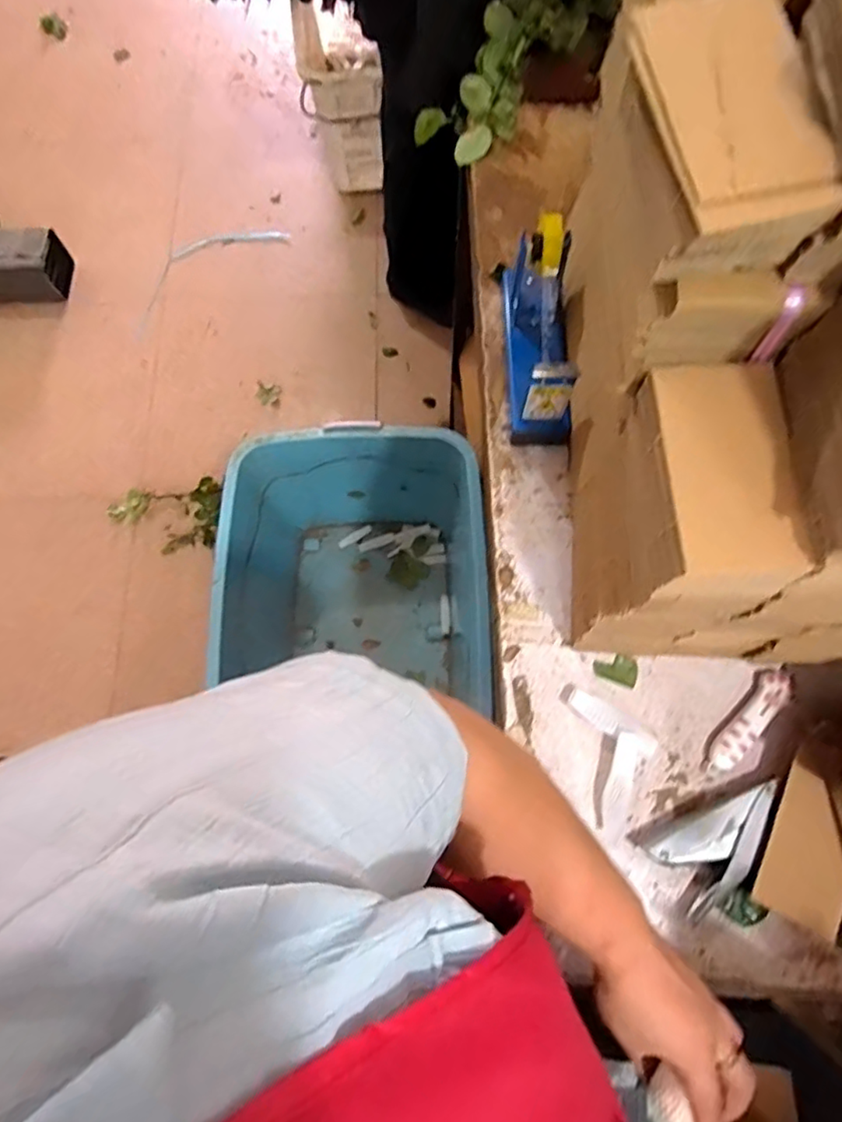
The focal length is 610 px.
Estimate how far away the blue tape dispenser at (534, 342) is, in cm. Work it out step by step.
Endpoints: (542, 214), (553, 444)
Real size ≈ 23.7 cm
Size in the image = √((553 − 542)² + (444 − 214)²) = 230 px
Distance = focal length × real size / size in the image = 610 × 23.7 / 230 = 62.9 cm
